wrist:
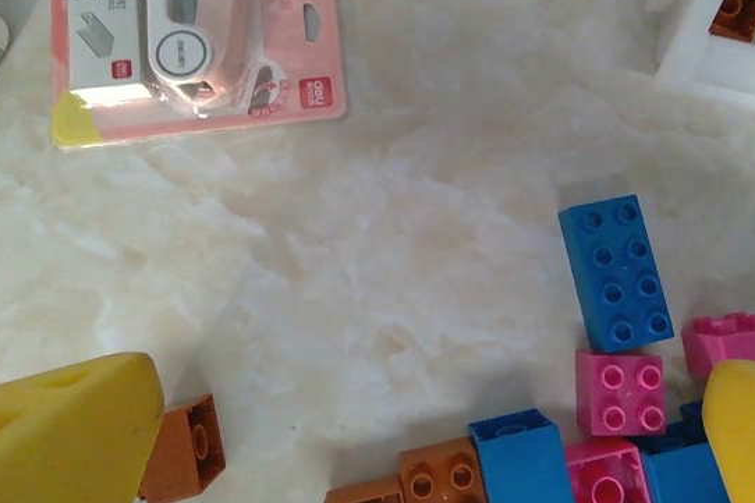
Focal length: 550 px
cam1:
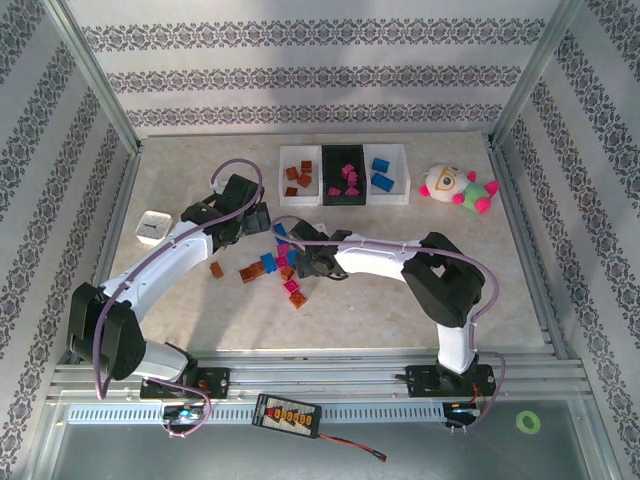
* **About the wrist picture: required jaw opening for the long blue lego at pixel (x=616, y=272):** 3.5 cm
